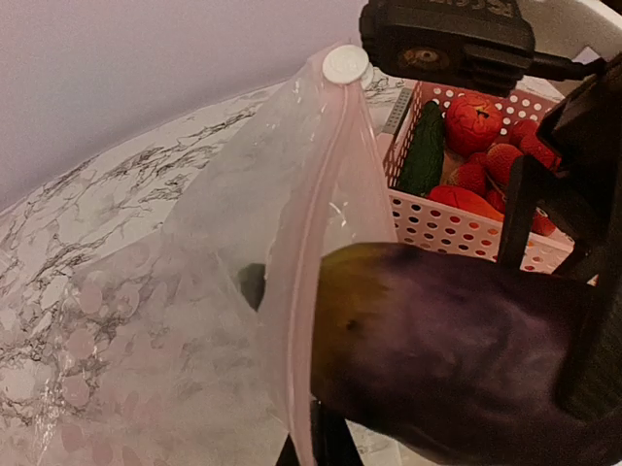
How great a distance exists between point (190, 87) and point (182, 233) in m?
0.271

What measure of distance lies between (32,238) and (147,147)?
0.231 metres

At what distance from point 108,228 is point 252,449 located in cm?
30.5

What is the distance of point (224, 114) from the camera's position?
1.471 feet

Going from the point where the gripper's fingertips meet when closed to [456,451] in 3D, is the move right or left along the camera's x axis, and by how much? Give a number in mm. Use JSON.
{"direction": "right", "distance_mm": 34}

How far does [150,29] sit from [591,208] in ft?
1.714

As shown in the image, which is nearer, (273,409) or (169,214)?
(273,409)

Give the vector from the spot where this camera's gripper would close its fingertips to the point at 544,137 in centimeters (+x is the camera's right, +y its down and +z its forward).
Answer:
(10.5, -10.0, 2.9)

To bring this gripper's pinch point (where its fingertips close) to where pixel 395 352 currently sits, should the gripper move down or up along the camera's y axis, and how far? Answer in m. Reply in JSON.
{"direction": "up", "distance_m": 0.026}

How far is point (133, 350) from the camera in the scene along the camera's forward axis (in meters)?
0.262

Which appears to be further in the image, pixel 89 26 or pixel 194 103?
pixel 194 103

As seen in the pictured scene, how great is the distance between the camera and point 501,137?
0.306 metres

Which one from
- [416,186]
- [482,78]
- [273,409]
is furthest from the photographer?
[416,186]

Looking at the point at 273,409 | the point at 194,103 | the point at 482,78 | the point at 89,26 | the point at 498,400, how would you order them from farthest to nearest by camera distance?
the point at 194,103, the point at 89,26, the point at 273,409, the point at 482,78, the point at 498,400

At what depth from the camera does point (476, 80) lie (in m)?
0.094

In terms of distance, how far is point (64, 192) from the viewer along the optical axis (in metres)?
0.408

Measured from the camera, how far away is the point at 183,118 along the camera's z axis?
457 millimetres

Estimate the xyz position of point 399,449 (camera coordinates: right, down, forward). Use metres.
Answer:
(0.060, 0.153, 0.201)

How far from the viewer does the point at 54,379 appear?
9.74 inches

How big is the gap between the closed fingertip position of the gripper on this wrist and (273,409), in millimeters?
158

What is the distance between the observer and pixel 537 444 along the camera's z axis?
0.056 meters

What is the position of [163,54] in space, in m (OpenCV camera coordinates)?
(-0.227, -0.274, 0.398)

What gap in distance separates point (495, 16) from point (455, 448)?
0.115 m

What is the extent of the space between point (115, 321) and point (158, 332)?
0.189ft

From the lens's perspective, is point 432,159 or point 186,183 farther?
point 186,183

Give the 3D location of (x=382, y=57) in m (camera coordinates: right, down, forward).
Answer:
(0.022, -0.060, 0.097)

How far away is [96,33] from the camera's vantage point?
0.327 metres
